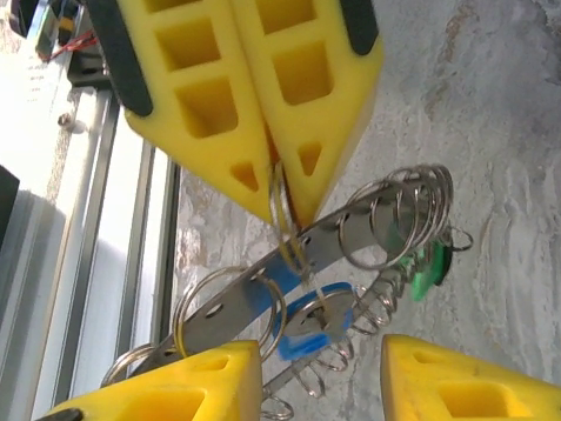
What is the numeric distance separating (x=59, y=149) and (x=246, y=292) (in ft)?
0.84

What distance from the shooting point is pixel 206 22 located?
8.4cm

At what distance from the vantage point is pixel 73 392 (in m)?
0.25

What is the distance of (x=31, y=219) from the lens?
11.70 inches

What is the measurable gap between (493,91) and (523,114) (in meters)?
0.03

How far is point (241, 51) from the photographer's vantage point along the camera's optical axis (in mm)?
85

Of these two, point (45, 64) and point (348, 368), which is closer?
point (348, 368)

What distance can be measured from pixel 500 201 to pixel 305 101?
0.21 meters

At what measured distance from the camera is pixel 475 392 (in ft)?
0.23

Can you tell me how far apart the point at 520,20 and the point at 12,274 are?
38.4 cm

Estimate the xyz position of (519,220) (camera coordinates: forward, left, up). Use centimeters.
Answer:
(25.7, -13.9, -0.6)

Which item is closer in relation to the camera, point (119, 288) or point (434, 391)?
point (434, 391)

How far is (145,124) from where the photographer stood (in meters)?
0.09

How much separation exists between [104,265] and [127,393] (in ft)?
0.72

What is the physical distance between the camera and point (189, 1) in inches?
3.64

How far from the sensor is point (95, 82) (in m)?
0.34

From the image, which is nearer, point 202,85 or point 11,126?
point 202,85

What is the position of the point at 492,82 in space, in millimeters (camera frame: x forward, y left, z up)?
(302, -146, 88)

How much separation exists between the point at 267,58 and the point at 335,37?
13 mm

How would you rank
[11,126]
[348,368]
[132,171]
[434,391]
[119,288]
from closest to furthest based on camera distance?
1. [434,391]
2. [348,368]
3. [119,288]
4. [132,171]
5. [11,126]

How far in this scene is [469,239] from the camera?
0.842 feet

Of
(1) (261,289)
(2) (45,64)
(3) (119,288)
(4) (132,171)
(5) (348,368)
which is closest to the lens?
(1) (261,289)

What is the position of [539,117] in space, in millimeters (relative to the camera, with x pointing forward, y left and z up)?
(286, -170, 61)
